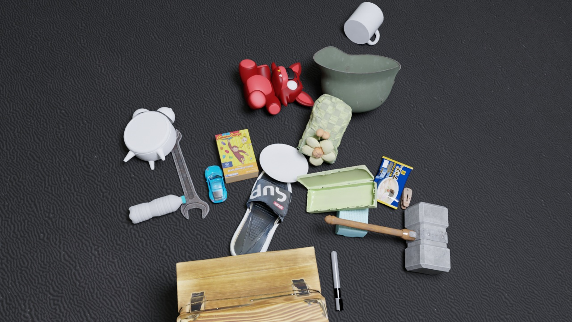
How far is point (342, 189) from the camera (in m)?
0.977
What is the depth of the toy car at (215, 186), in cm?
106.9
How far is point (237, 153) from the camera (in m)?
1.079
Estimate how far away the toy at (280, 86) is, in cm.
115.7
